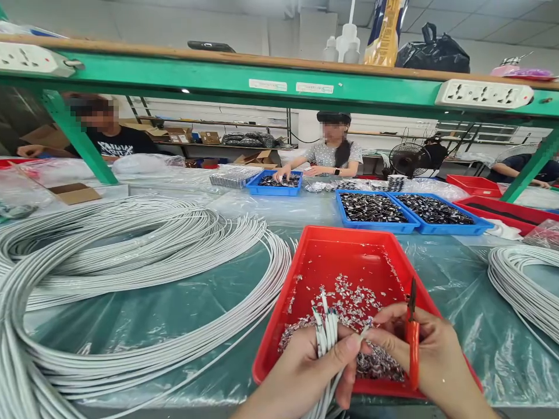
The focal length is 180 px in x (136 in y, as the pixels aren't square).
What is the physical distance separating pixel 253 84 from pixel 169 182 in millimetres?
861

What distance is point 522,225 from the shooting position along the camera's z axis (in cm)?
44.8

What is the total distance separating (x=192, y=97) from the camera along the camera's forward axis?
72.1 cm

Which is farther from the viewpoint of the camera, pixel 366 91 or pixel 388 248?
pixel 388 248

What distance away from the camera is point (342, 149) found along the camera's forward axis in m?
1.125

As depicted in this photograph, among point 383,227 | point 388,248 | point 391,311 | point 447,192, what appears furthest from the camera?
point 447,192

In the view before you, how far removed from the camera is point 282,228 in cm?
59.7

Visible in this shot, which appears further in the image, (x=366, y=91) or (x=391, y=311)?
(x=366, y=91)

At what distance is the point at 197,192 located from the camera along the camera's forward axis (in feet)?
3.020

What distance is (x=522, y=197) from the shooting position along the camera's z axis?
654mm

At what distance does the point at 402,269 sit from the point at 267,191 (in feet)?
2.256

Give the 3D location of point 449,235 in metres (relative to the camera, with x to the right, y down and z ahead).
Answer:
(0.567, 0.118, 0.493)

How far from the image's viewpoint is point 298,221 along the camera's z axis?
63.8 centimetres

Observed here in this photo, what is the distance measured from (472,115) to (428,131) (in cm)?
291.6

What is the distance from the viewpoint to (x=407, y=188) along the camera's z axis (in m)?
0.849

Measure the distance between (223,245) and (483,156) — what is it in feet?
12.660

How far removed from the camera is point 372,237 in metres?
0.473

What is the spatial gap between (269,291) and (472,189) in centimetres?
128.1

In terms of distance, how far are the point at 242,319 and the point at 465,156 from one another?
3.894 meters

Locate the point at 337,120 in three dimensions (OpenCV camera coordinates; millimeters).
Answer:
(322, -666, 963)

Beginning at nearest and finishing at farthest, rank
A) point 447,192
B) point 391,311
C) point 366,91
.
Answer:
point 391,311 → point 366,91 → point 447,192

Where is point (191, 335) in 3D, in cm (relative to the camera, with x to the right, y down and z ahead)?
(-12.1, 24.2, 30.7)

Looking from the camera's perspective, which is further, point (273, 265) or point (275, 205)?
point (275, 205)
